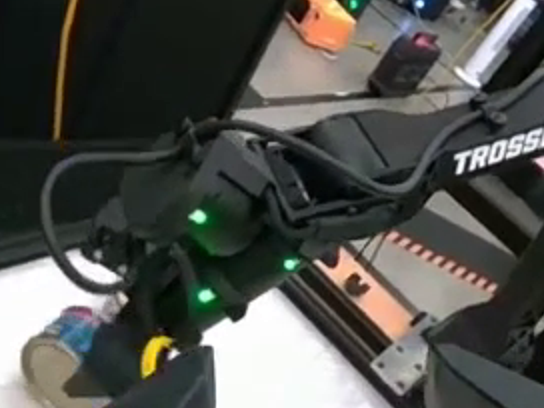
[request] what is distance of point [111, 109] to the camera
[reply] About 176.2 centimeters from the camera.
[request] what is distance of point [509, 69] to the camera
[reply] About 107.0 centimeters from the camera.
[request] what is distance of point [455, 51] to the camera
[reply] About 467.9 centimeters from the camera.
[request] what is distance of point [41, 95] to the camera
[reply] About 174.3 centimeters from the camera.
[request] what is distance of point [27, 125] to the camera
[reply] About 179.2 centimeters from the camera.
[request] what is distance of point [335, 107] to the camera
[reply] About 372.8 centimeters from the camera.
